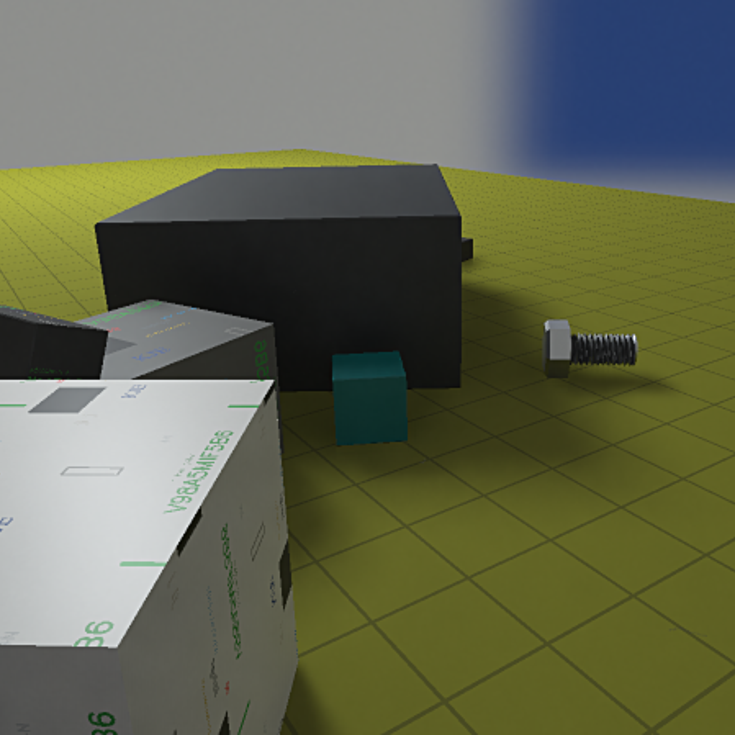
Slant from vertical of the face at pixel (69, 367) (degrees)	0°
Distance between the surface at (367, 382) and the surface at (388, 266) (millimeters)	65 millimeters
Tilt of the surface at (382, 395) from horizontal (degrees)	90°
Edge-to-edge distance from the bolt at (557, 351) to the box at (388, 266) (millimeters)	41 millimeters
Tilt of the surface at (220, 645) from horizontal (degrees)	90°
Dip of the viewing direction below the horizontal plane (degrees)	21°
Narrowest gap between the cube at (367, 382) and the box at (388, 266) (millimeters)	25 millimeters
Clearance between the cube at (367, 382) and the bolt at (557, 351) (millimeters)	76 millimeters
